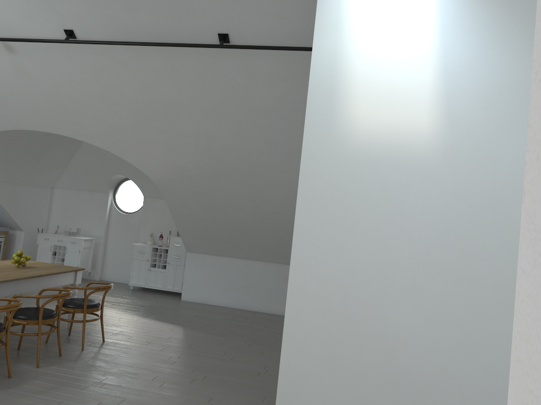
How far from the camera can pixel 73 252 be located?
9390 millimetres

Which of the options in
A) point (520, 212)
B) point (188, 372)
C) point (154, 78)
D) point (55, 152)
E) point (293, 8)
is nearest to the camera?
point (520, 212)

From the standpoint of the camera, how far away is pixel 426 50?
330cm

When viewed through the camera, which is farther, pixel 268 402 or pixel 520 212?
pixel 268 402

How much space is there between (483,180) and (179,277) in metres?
6.97

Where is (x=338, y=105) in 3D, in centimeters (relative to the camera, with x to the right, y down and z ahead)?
(50, -60, 339)

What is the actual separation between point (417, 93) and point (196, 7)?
2.72 metres

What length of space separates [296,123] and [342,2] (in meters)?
2.47

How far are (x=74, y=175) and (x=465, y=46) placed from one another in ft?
28.5

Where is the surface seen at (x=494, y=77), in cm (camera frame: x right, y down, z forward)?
(153, -76, 319)

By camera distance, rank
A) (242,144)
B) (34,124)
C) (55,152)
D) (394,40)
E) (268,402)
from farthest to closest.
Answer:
1. (55,152)
2. (34,124)
3. (242,144)
4. (268,402)
5. (394,40)

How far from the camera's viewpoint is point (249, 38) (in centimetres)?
505

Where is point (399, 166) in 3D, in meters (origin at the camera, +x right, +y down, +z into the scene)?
(0.90, -0.15, 3.27)

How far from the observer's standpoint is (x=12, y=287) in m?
5.02

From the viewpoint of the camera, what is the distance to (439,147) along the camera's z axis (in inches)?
127

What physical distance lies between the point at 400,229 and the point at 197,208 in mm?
4919

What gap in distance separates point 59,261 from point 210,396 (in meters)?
6.44

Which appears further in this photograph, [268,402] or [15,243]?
[15,243]

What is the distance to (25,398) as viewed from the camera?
3.94 m

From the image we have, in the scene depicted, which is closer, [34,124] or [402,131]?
[402,131]

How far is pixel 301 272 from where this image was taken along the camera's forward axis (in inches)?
132

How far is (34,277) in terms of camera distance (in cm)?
527

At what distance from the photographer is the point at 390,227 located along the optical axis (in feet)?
10.7
